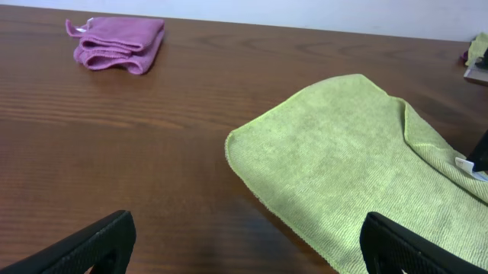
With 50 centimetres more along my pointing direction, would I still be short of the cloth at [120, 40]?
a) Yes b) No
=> b) No
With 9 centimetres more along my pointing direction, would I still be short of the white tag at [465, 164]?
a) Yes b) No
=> a) Yes
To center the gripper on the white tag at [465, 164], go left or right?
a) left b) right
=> b) right
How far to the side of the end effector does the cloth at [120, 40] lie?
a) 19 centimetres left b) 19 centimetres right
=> a) 19 centimetres left
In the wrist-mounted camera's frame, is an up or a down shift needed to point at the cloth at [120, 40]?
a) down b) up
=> b) up
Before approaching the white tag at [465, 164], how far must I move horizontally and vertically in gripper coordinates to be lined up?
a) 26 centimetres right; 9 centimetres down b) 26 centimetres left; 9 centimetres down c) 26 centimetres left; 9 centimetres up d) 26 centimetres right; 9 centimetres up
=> a) 26 centimetres right; 9 centimetres down
